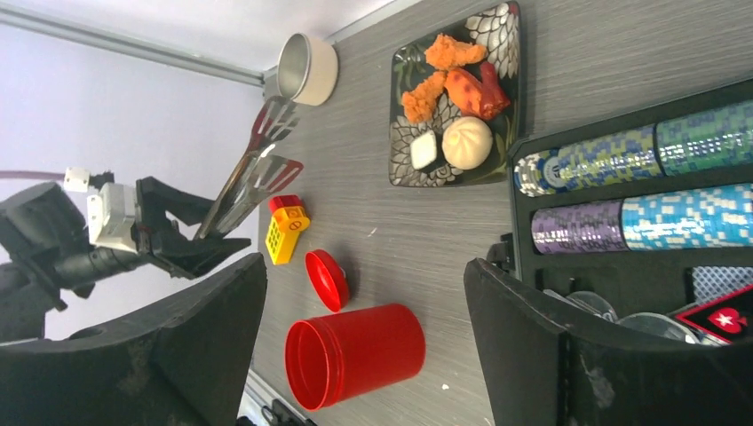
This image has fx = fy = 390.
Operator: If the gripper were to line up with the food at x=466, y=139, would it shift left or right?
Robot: Right.
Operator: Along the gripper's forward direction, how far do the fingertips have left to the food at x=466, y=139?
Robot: 250 mm.
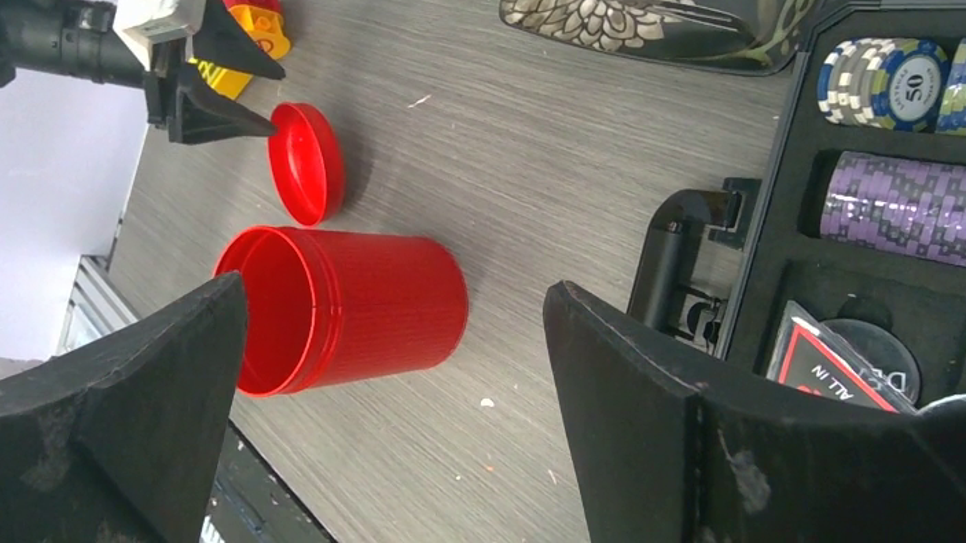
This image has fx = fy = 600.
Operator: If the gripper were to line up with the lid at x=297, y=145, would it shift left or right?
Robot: Left.
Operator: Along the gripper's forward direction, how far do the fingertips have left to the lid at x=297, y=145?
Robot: 326 mm.
